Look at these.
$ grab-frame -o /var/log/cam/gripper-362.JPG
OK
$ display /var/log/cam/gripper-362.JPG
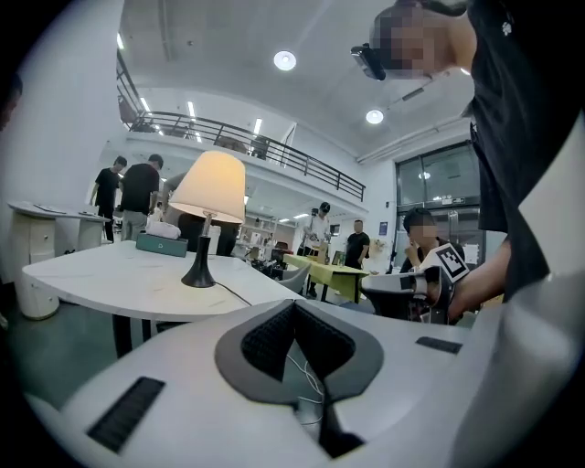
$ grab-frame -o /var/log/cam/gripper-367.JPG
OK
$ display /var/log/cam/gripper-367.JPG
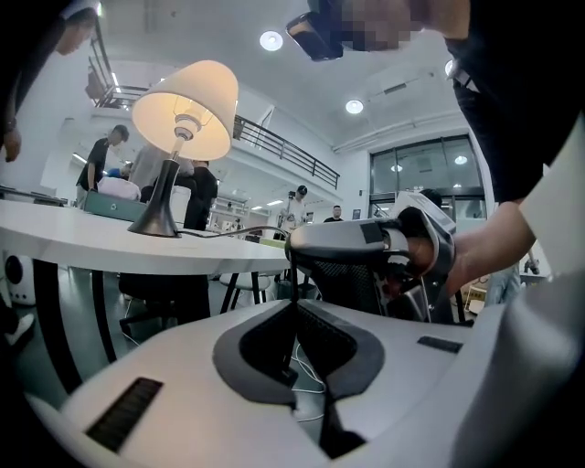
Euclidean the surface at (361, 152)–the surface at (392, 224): 555 cm
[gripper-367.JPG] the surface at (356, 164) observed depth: 433 cm
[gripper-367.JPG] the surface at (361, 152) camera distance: 419 cm
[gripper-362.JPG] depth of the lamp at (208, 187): 27 cm
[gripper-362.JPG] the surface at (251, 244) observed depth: 330 cm
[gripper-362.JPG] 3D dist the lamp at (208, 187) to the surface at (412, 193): 494 cm
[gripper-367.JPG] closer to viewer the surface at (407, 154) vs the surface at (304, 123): the surface at (407, 154)
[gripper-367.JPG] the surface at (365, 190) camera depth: 406 cm
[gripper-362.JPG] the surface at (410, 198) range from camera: 331 cm
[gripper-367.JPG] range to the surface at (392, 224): 11 cm
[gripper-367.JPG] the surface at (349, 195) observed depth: 448 cm
